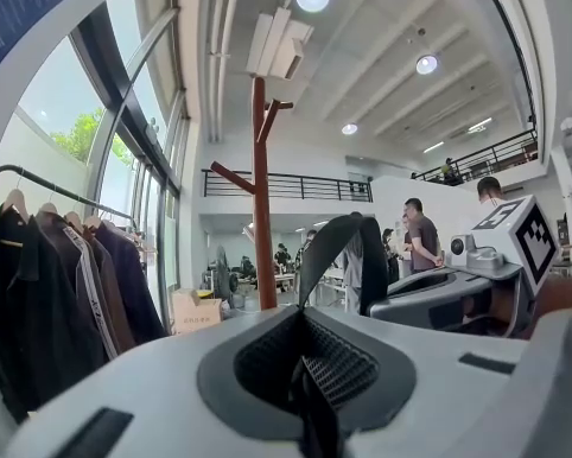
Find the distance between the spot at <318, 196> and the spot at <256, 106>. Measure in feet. 17.7
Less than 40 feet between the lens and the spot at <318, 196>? Yes
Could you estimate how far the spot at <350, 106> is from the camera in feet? 16.3
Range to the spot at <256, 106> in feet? 1.1
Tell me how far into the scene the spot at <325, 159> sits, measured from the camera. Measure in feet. 18.9
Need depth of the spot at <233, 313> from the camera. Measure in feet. 11.0
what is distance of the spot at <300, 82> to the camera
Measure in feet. 13.0
